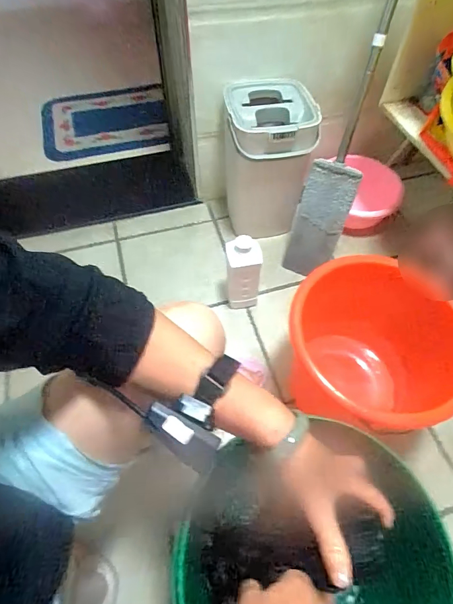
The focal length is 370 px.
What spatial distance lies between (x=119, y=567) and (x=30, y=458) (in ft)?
1.476

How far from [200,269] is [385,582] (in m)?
0.905

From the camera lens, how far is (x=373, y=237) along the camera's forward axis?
112.2 centimetres

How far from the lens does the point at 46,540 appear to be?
0.402m

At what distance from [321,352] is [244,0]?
2.813 ft

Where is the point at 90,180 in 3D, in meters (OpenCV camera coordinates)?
(-0.507, -0.460, 1.384)

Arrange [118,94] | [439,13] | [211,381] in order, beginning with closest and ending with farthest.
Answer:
[211,381] < [439,13] < [118,94]

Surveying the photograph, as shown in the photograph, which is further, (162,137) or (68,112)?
(68,112)

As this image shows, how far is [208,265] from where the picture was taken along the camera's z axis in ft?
3.922

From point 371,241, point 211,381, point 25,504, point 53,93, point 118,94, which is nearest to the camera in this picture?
point 211,381

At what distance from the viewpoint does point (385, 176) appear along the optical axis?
115.0 cm

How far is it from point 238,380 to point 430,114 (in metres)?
0.835

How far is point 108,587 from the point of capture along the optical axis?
0.706 metres

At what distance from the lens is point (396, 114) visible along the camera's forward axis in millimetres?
860

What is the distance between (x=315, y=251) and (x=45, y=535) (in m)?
0.826

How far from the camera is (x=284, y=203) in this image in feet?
3.639

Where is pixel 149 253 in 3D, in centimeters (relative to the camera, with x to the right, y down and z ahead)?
(-24.1, -16.0, 117.4)

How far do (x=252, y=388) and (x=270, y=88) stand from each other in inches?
32.03

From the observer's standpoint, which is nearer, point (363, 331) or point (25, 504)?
point (25, 504)

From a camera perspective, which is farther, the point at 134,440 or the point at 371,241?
the point at 371,241

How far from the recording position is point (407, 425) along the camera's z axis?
576 mm

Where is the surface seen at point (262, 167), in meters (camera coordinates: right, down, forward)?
(0.106, -0.391, 1.032)

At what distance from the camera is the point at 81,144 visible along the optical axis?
1.360 metres
